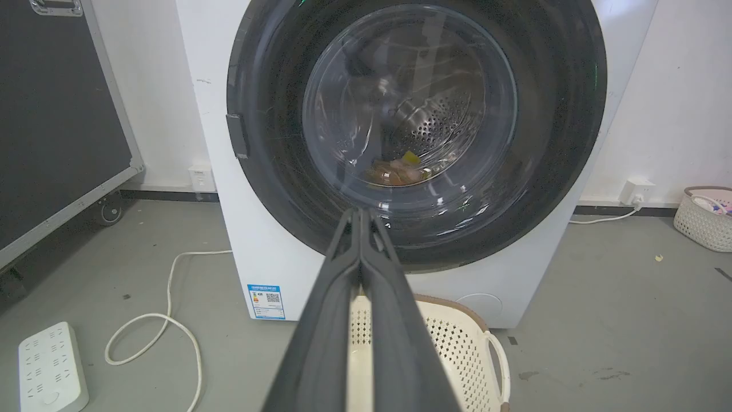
closer to viewer the surface at (210, 391) vs the surface at (98, 175)	The surface at (210, 391)
z offset the surface at (663, 186) from the surface at (208, 371)	47.2 cm
the surface at (368, 42) depth estimate	36.9 cm
